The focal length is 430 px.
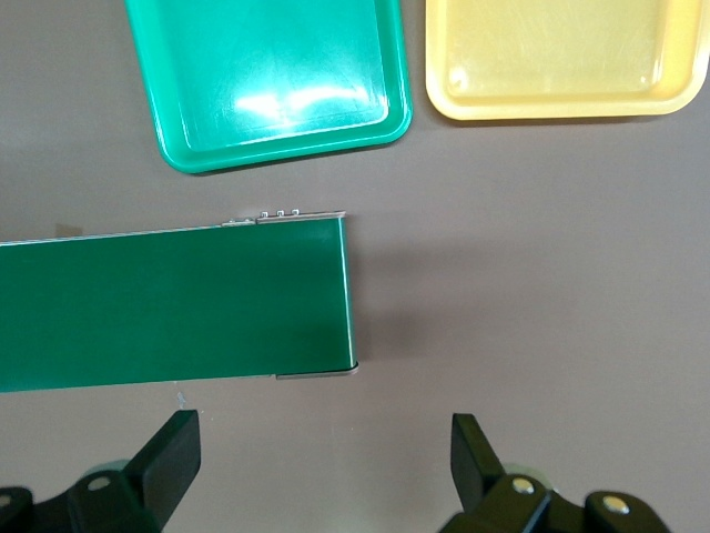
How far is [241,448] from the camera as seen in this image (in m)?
0.523

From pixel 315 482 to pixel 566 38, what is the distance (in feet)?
1.867

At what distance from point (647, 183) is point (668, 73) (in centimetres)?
10.7

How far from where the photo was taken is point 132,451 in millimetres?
524

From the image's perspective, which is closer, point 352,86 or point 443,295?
point 352,86

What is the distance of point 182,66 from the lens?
0.428 meters

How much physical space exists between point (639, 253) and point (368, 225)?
0.980ft

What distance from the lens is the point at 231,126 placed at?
0.440m

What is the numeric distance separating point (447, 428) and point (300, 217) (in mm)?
313

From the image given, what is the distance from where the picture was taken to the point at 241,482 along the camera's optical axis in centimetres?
53.4

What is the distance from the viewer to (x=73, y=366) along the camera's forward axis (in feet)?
1.383

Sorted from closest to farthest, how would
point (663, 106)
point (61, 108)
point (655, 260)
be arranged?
point (663, 106) < point (61, 108) < point (655, 260)

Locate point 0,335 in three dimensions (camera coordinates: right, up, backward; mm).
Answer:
(-348, -66, -414)

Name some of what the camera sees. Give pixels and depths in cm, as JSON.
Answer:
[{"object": "yellow tray", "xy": [555, 54], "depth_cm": 42.2}, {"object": "green tray", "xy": [276, 78], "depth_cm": 43.0}]

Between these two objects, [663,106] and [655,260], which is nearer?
[663,106]

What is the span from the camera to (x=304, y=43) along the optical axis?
0.423 meters

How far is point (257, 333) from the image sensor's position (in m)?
0.416

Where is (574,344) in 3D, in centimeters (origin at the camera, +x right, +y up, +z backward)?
(24.9, -8.8, -49.1)
